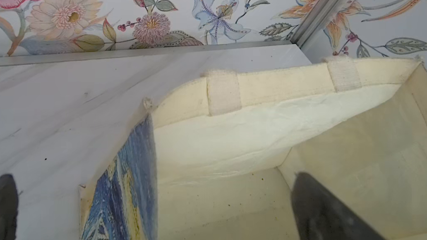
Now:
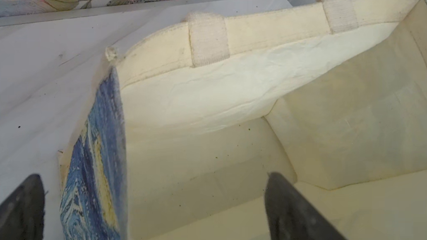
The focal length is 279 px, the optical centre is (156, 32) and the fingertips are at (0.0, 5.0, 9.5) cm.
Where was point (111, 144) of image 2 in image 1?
[145, 175]
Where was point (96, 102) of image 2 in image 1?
[129, 140]
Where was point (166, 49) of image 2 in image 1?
[187, 100]
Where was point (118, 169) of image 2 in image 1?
[150, 195]
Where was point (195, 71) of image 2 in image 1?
[211, 119]
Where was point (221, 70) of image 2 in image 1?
[234, 119]
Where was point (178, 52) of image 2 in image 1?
[198, 102]
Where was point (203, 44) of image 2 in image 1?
[219, 96]
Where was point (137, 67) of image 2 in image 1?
[164, 114]
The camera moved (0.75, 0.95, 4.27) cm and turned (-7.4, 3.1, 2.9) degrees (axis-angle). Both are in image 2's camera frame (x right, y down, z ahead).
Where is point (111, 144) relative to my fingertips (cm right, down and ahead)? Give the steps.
In image 1: (145, 175)
Lens distortion: small
Corrected for the turn = (145, 175) rotated by (7.4, -3.1, -2.9) degrees = (137, 133)
Disparity in x = 137 − 111 = 26 px
Pixels from centre = 137 − 156 = -19 px
Depth = (focal length × move right − pixels from centre × move ahead) / disparity = (279 × 0.75 − (-19) × 4.27) / 26 = (209.25 − (-81.13)) / 26 = 290.38 / 26 = 11.2 cm
Right of the camera ≈ -1.8 cm
Down from the camera ≈ 4.2 cm
From the fingertips = (right, down, depth) − fingertips = (-1.8, 4.2, 11.2) − (0.0, 5.0, 9.5) = (-1.8, -0.8, 1.7) cm
Would closing now pinch that exact spot? no
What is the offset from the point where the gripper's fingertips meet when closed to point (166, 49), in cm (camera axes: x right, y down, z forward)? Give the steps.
In image 1: (187, 100)
Lens distortion: small, but non-square pixels can throw off triangulation
Depth ≈ 17.0 cm
Right of the camera = (x − centre x) × depth / focal length = (166 − 156) × 17.0 / 279 = 0.6 cm
Down from the camera = (y − centre y) × depth / focal length = (49 − 32) × 17.0 / 279 = 1.0 cm
From the fingertips = (right, down, depth) − fingertips = (0.6, 1.0, 17.0) − (0.0, 5.0, 9.5) = (0.6, -4.0, 7.5) cm
Would closing now pinch that exact spot? no
